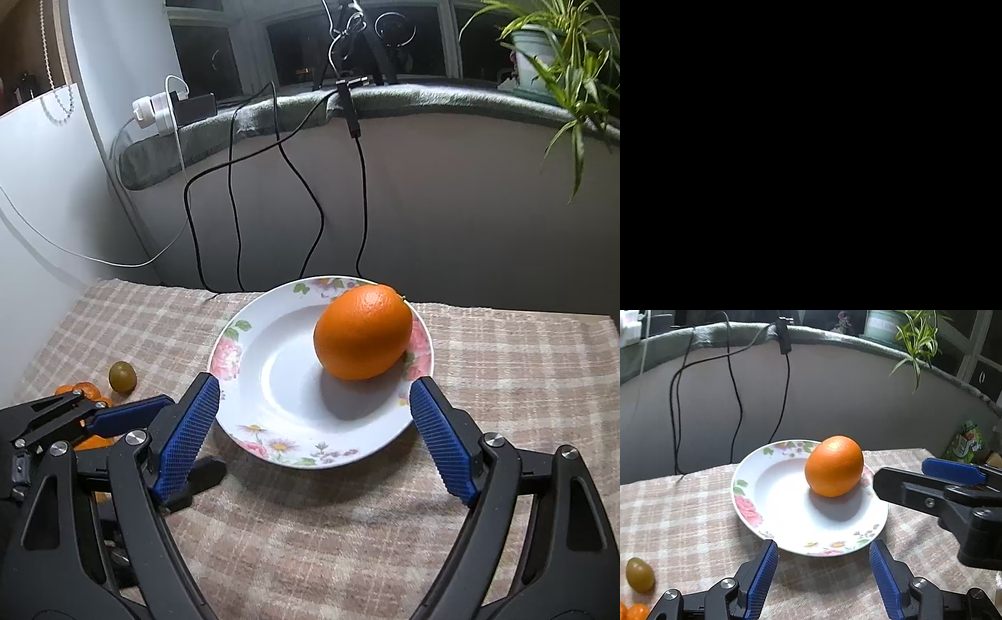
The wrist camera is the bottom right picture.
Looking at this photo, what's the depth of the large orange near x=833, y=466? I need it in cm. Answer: approximately 21.7 cm
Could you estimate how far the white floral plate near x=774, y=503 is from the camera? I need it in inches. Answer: approximately 9.0 in
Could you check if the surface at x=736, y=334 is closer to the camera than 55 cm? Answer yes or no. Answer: yes
